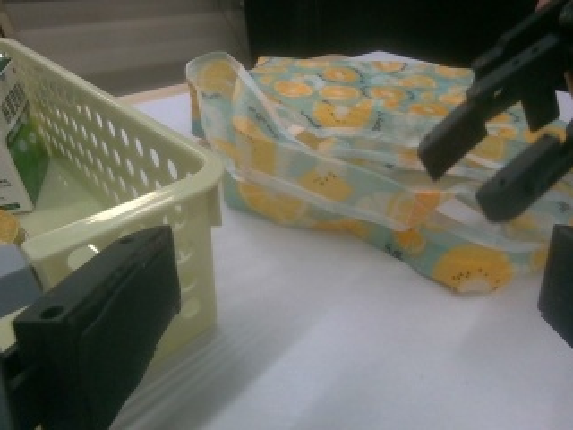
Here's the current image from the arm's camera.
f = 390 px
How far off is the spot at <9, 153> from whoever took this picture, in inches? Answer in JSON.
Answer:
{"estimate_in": 9.5}
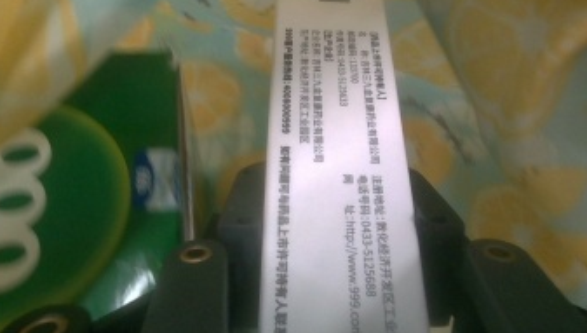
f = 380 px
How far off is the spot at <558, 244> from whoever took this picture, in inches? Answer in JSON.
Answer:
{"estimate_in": 6.8}
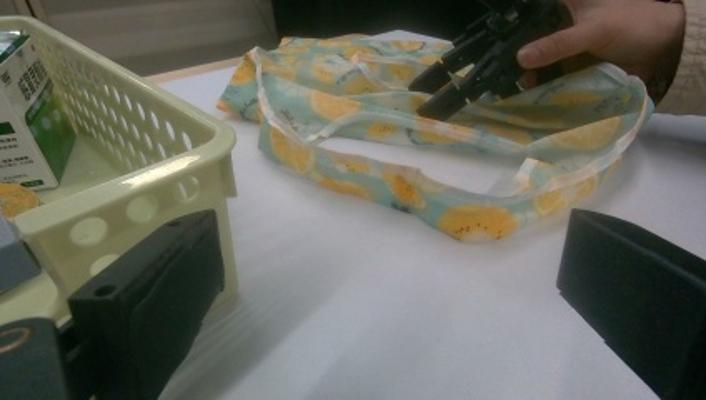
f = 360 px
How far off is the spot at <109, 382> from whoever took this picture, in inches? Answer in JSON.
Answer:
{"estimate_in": 2.2}
